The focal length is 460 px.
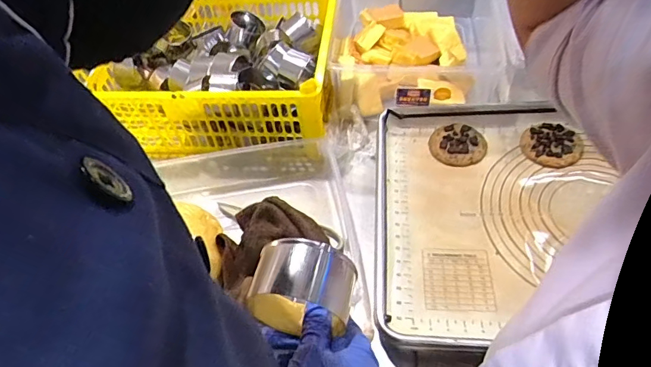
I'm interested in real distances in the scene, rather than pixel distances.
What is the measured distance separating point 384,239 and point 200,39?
535mm

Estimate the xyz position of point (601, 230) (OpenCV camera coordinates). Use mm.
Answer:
(160, 27, 267)

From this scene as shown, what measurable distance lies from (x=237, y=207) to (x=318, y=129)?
175 millimetres

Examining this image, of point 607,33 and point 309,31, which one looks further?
point 309,31

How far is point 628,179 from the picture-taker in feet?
0.84

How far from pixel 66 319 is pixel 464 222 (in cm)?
60.6

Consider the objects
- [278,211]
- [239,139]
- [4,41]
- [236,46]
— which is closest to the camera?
[4,41]

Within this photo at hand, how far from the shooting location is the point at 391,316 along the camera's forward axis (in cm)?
55.7

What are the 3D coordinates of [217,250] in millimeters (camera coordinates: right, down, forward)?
(-143, 89, 613)

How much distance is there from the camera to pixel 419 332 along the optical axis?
21.51 inches

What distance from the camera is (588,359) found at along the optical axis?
0.750ft

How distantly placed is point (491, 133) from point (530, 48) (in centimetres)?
43.9

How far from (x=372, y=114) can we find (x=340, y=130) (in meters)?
0.08

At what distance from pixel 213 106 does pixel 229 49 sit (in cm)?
19.9

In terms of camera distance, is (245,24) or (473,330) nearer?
(473,330)

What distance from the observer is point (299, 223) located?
62.6 cm

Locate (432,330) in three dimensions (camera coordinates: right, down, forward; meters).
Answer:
(0.127, 0.174, 0.544)

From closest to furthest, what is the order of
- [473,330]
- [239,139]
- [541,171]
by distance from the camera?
[473,330]
[541,171]
[239,139]

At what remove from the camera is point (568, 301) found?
10.75 inches

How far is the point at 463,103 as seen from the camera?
0.77m

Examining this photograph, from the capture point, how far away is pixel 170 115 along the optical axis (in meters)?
0.73

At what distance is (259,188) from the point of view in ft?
2.48

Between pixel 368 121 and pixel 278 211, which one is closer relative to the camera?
pixel 278 211
